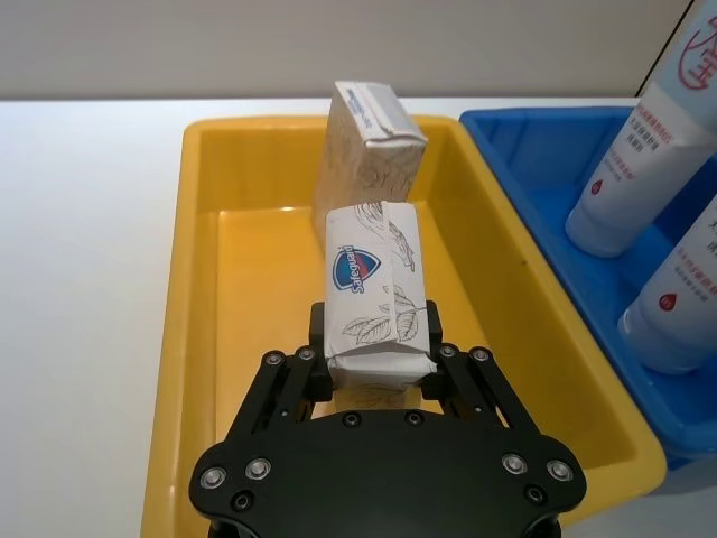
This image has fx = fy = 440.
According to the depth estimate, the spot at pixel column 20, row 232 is 28.8cm from the camera.
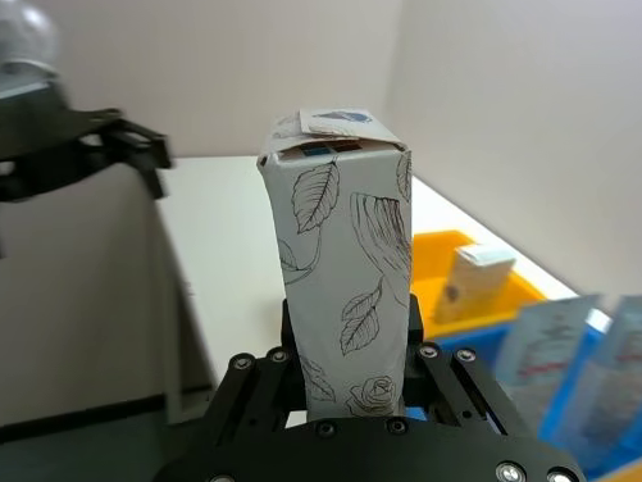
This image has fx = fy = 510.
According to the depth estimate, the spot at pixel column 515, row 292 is 54.2cm from the camera.
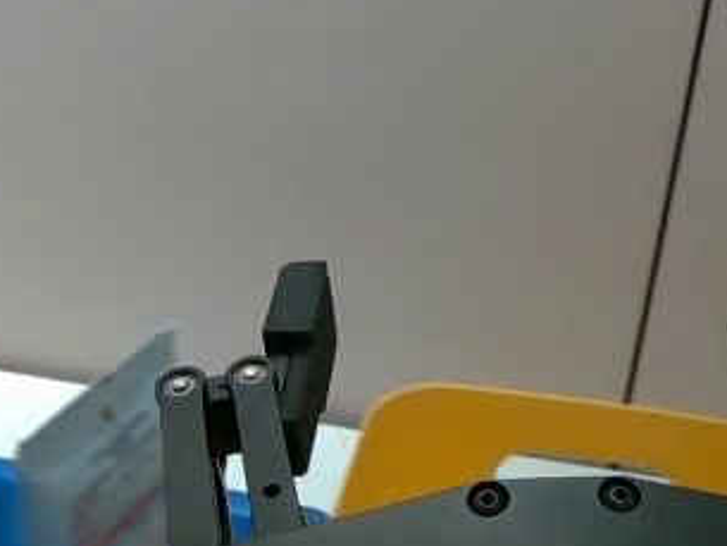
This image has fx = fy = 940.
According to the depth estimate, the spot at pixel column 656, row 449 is 41.4cm from the camera.
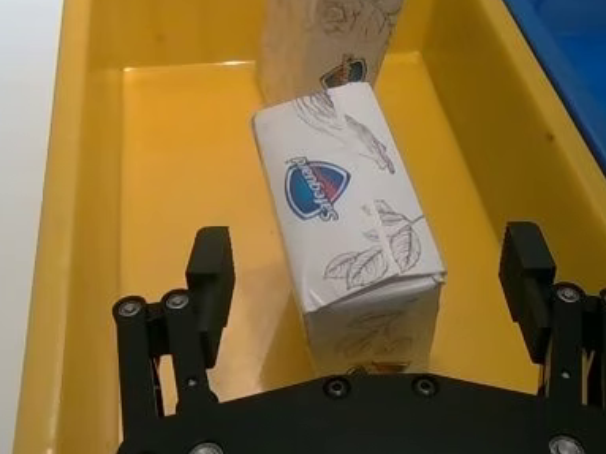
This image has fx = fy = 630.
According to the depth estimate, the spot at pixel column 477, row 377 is 24.6cm from the camera.
